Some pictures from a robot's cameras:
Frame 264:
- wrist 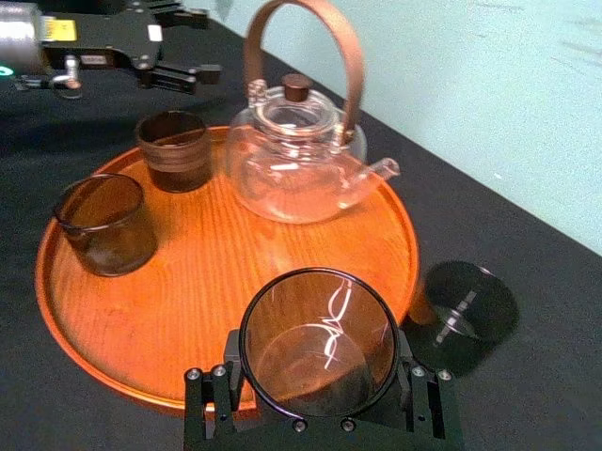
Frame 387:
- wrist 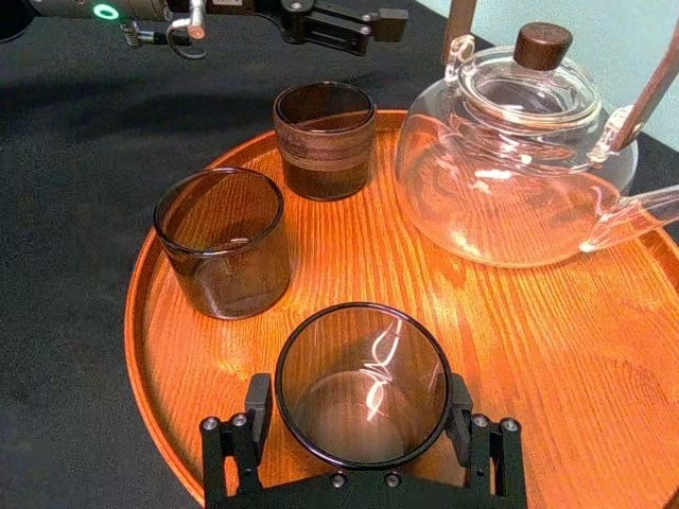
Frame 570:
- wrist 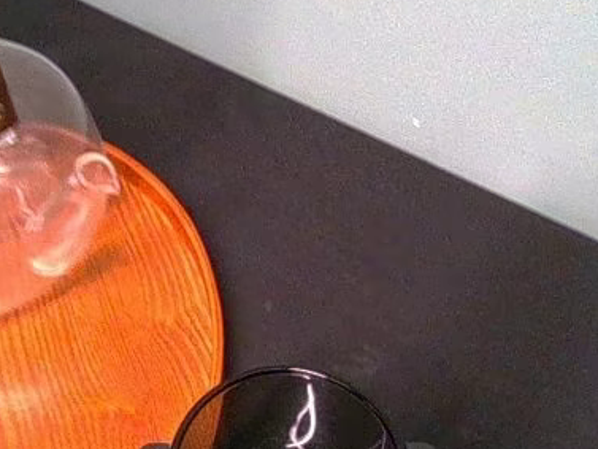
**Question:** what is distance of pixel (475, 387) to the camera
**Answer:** Approx. 25.8 centimeters.

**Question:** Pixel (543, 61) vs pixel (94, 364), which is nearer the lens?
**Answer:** Pixel (94, 364).

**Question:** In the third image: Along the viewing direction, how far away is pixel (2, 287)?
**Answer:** Approx. 24.5 centimeters.

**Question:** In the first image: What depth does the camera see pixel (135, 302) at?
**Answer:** Approx. 29.5 centimeters.

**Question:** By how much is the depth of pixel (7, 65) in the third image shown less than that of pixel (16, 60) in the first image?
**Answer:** 5.2 centimeters.

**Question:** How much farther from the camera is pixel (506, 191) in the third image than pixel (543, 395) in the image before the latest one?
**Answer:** 13.5 centimeters.

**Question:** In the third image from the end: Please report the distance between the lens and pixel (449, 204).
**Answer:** Approx. 41.1 centimeters.

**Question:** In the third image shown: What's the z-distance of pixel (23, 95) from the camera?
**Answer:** Approx. 24.5 centimeters.

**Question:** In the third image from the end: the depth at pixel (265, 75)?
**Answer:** Approx. 61.4 centimeters.

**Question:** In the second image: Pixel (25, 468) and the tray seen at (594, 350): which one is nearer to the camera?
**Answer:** Pixel (25, 468).

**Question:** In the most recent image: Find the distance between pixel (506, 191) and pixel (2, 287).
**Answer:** Approx. 25.5 centimeters.

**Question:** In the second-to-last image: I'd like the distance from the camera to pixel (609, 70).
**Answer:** Approx. 39.3 centimeters.

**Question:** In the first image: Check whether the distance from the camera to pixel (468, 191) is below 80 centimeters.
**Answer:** Yes.

